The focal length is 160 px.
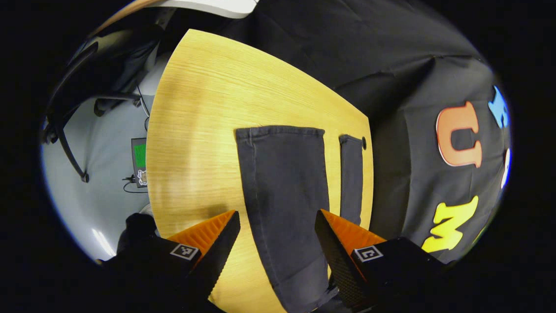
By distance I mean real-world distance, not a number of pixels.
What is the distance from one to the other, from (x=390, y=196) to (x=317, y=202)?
551mm

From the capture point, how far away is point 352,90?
2.280 feet

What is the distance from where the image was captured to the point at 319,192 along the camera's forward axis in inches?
11.74

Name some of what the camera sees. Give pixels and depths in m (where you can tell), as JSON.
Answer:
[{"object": "straight cuff", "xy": [279, 130], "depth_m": 0.231}, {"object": "black cloth wall", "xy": [401, 60]}]

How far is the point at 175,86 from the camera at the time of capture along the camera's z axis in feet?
0.427

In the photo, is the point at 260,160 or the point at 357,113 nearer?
the point at 260,160

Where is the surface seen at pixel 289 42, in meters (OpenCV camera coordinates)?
(0.047, -0.590, 0.543)

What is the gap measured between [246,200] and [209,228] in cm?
8.7

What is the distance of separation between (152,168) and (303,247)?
282mm

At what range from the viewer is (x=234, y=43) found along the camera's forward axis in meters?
0.175

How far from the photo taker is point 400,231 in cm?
49.1

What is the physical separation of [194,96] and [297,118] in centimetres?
17.2

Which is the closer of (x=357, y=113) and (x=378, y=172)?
(x=357, y=113)

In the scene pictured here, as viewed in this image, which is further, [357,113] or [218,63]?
[357,113]

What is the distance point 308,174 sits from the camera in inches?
10.85

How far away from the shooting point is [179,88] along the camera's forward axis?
0.438 ft

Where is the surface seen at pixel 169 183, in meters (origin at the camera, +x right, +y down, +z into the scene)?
(-0.107, 0.031, 0.128)

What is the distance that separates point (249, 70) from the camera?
19.6cm
